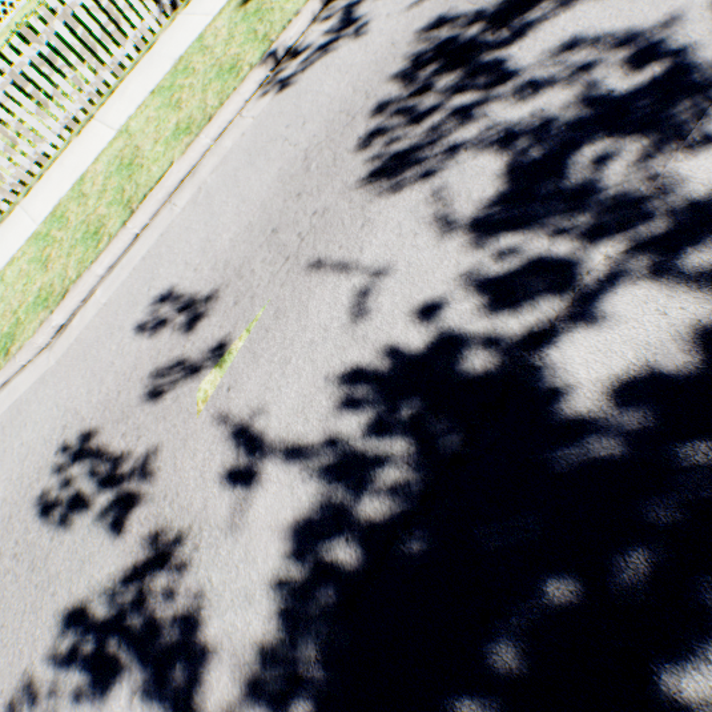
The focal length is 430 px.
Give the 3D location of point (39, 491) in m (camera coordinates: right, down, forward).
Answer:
(-2.89, 1.23, 3.85)

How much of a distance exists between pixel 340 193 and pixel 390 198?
53 cm

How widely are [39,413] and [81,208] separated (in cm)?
282

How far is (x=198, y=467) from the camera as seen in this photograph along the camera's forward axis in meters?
3.22

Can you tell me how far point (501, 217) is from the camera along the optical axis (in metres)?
2.92

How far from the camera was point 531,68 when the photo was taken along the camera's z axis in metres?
3.30

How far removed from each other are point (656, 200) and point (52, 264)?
622 cm

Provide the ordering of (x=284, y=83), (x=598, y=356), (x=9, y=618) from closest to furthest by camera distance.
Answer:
(x=598, y=356) → (x=9, y=618) → (x=284, y=83)

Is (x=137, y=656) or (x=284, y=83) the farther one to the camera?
(x=284, y=83)

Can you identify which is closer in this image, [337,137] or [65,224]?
[337,137]

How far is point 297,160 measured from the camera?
412cm

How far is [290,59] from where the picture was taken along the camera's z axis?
490cm

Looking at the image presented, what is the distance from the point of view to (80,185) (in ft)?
18.9

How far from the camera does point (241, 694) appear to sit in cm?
250

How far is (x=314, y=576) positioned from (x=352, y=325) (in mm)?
1637

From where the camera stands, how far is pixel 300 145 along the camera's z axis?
165 inches

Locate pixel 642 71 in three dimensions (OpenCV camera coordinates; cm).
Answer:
(195, -195, 288)

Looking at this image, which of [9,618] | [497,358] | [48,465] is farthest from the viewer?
[48,465]

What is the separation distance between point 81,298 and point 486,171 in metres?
4.47

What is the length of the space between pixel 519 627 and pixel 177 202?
493 cm

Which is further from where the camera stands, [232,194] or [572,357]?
[232,194]

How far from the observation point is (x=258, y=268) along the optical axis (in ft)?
12.4

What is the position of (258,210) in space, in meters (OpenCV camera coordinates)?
(-0.95, -1.42, 4.08)
